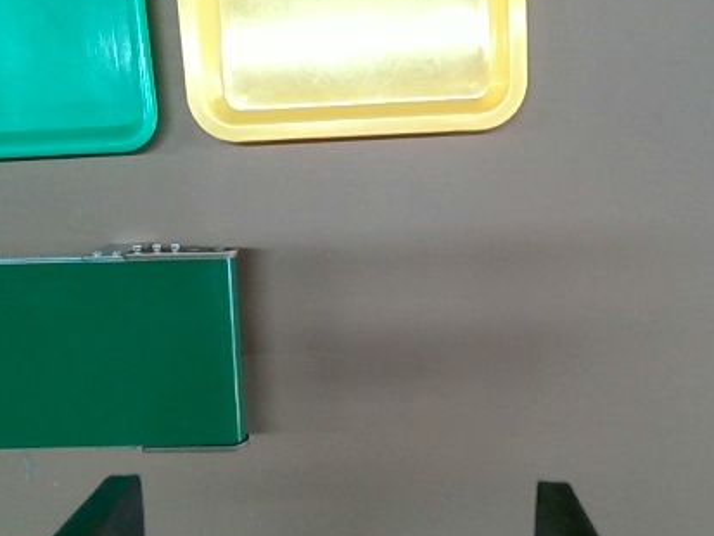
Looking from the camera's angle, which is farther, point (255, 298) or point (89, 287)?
point (255, 298)

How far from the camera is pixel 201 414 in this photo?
1.743 feet

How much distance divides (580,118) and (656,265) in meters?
0.14

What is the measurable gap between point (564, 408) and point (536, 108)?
0.859ft

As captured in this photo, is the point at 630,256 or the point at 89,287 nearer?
the point at 89,287

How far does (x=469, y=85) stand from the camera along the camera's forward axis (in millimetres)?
534

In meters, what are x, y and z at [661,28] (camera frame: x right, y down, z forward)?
(0.244, -0.192, 0.518)

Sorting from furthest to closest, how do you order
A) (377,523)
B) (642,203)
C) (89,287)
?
(377,523) → (642,203) → (89,287)

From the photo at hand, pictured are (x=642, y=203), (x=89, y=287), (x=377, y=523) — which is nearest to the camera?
(x=89, y=287)

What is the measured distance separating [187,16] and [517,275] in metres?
0.34

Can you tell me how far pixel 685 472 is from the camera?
591 millimetres

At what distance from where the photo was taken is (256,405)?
0.60m

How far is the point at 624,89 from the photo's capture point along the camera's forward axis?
20.79 inches

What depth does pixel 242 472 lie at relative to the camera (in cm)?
61.0

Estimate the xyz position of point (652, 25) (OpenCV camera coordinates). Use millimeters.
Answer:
(237, -195, 517)

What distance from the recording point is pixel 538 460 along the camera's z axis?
595 millimetres

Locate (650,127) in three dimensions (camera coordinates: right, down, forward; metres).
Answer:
(0.241, -0.116, 0.533)

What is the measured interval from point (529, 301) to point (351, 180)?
0.600 ft

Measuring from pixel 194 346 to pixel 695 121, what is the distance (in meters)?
0.44

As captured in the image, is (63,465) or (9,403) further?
(63,465)

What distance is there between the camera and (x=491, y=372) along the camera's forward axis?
58.1 centimetres

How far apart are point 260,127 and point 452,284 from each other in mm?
204

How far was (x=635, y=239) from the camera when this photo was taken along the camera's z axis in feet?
1.81
